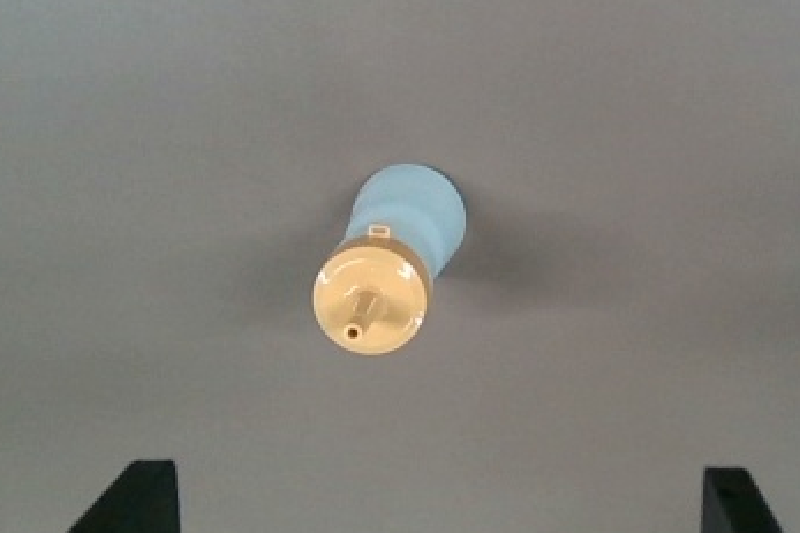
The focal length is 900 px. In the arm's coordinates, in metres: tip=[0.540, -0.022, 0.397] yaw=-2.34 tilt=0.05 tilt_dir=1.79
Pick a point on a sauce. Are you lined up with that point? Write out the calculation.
Sauce: pixel (386, 273)
Where the gripper would land: (498, 157)
Error right in the image ≈ -0.048 m
Error up in the image ≈ -0.030 m
Image right, in the arm's axes = (cos(yaw), sin(yaw)) = (cos(-2.34), sin(-2.34)) = (-0.696, -0.718)
Image up, in the arm's axes = (-sin(yaw), cos(yaw)) = (0.718, -0.696)
Move = error right * image right + error up * image up = -0.048 * (-0.696, -0.718) + (-0.030) * (0.718, -0.696) = (0.012, 0.055) m
Goal = tip + move = (0.540, -0.022) + (0.012, 0.055) = (0.552, 0.033) m
Distance to move = sqrt(0.012^2 + 0.055^2) = 0.056 m
Lined up (within 0.02 m)? 0.056 >= 0.02, so no
